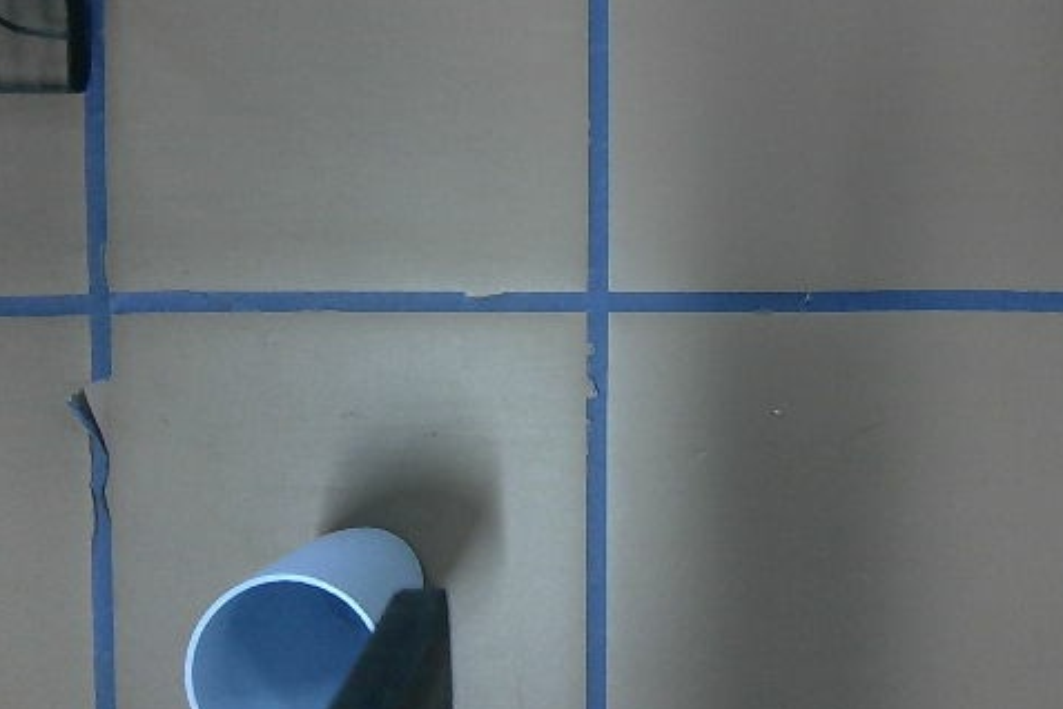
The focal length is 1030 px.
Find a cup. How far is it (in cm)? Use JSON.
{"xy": [272, 652], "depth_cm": 45.2}
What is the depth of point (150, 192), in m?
0.50
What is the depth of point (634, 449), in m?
0.50
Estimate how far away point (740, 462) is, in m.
0.50
